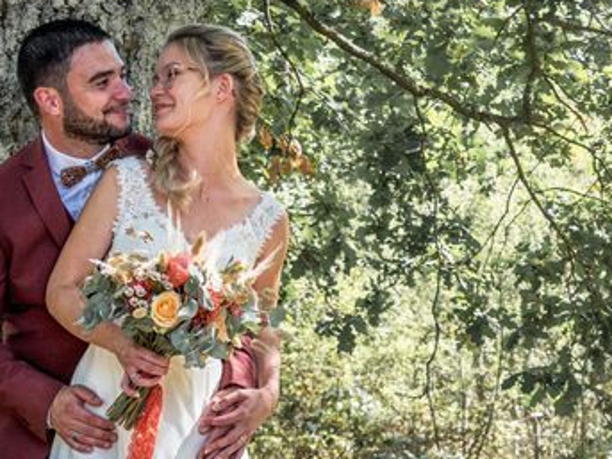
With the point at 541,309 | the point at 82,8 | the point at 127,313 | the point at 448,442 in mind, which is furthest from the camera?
the point at 448,442

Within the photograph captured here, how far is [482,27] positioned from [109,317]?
4475 mm

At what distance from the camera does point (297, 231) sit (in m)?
9.23

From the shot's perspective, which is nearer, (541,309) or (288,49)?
(541,309)

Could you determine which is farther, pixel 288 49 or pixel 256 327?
pixel 288 49

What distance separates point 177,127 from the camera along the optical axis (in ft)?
12.4

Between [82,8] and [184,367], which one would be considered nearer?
[184,367]

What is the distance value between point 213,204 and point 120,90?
1.37 feet

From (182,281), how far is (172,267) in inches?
1.7

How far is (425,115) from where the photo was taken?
8767 mm

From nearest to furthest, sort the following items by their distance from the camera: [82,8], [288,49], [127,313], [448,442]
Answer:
1. [127,313]
2. [82,8]
3. [288,49]
4. [448,442]

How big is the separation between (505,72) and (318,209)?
181cm

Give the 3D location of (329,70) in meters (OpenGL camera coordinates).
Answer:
(0.17, 1.15, -10.42)

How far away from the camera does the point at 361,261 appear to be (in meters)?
9.09

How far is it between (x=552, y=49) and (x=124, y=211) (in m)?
4.09

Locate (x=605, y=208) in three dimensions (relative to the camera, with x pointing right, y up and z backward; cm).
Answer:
(168, 12, -791)

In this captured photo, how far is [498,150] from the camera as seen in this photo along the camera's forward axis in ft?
32.6

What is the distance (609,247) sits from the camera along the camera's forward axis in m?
7.58

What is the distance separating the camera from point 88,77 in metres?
3.95

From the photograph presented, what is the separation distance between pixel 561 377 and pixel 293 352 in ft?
21.3

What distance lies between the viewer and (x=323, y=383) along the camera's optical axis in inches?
510

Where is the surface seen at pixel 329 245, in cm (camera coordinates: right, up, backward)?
(14, -10, -858)

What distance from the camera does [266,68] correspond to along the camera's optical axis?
904cm
